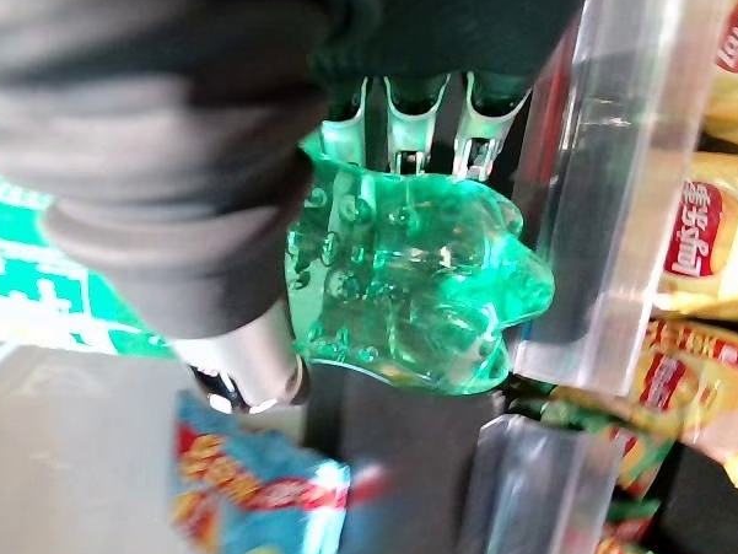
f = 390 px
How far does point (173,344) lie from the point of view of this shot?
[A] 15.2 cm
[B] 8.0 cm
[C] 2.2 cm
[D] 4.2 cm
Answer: [B]
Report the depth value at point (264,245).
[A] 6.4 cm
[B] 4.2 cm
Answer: [A]
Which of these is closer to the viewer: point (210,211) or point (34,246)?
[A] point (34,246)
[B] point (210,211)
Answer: [B]
